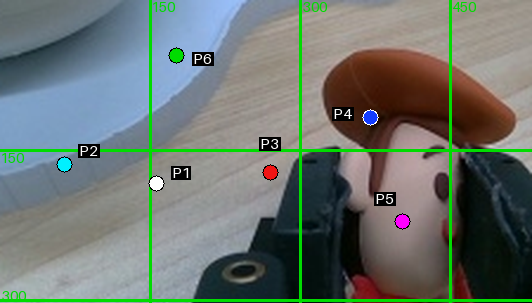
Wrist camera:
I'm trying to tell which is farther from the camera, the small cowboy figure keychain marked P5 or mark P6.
mark P6
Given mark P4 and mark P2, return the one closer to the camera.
mark P4
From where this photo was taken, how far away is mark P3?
0.163 meters
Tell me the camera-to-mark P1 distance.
0.159 meters
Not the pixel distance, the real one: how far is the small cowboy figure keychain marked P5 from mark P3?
0.075 meters
